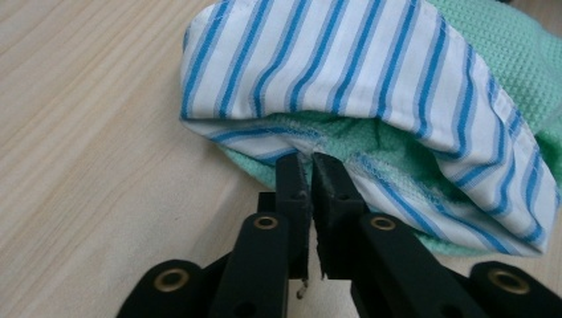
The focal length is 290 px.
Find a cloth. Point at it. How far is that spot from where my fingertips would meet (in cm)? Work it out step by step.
Where the fingertips would meet: at (305, 178), depth ≈ 11.4 cm
Cloth: at (350, 80), depth ≈ 10.3 cm
Ahead = object depth − fingertip depth = 10.3 − 11.4 = -1.1 cm
Right of the fingertips ≈ 1.5 cm
Down from the fingertips ≈ -3.6 cm
Straight-line distance = √(ahead² + right² + down²) = √((-1.1)² + 1.5² + (-3.6)²) = 4.1 cm
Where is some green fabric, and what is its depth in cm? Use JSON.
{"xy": [520, 49], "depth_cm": 11.3}
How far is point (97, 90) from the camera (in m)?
0.130
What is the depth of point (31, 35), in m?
0.137
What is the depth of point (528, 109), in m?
0.110
